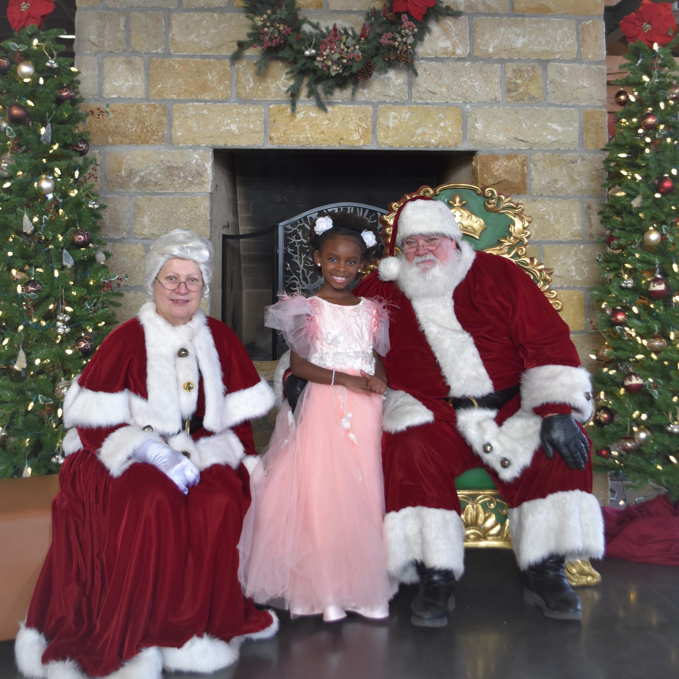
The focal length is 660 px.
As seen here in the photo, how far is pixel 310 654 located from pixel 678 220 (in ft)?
9.06

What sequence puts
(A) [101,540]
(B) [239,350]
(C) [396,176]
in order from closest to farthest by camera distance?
1. (A) [101,540]
2. (B) [239,350]
3. (C) [396,176]

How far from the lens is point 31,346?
323cm

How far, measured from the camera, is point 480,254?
3.03 metres

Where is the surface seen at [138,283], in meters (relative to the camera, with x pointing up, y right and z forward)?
(0.33, -1.18, 3.86)

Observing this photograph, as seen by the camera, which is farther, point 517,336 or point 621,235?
point 621,235

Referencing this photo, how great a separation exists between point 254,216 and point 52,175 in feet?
5.87

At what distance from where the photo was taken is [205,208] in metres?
3.86

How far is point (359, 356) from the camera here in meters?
2.68

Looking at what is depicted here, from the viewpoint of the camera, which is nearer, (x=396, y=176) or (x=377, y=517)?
(x=377, y=517)

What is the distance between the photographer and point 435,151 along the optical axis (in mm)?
3969

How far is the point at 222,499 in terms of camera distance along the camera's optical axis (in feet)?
7.03

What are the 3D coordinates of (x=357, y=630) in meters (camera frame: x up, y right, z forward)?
(-1.02, 0.06, 2.31)

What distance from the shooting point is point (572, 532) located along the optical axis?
2.36m

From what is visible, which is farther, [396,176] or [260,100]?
[396,176]

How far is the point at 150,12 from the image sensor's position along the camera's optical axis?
378 cm

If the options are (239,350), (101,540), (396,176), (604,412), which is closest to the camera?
(101,540)

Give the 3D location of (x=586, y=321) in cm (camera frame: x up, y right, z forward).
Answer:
(11, 150, 398)

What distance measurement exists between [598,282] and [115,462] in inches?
120

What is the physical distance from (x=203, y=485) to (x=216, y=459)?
0.14m

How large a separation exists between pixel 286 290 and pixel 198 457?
7.42 ft

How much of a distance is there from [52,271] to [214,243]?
1.11 metres

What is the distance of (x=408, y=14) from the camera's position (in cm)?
370
